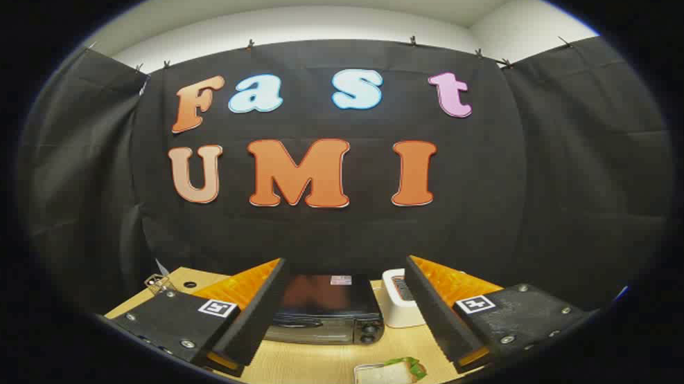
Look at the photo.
Quick one: depth of the surface at (319, 133)? -> 75.1 cm
Checking: how far is the surface at (233, 291) from my camera right now? -> 9.7 cm
Estimate the distance between the camera and the surface at (389, 79). -> 74.3 cm
Guess how far the surface at (206, 122) is from the lens. -> 74.8 cm
From this vantage point, how far off is the surface at (414, 169)? -> 76.2 cm
